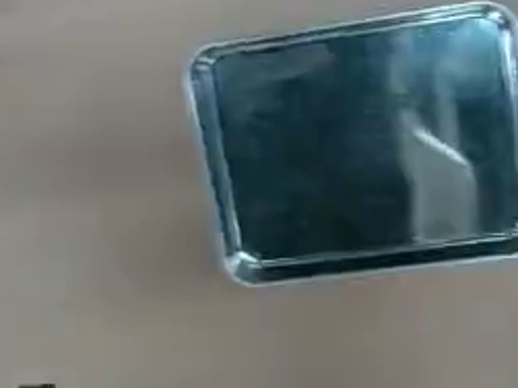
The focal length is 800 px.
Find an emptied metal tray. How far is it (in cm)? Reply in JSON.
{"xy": [370, 143], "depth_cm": 64.2}
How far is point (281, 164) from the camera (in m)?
0.653
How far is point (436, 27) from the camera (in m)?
0.619
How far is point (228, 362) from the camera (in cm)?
69.9
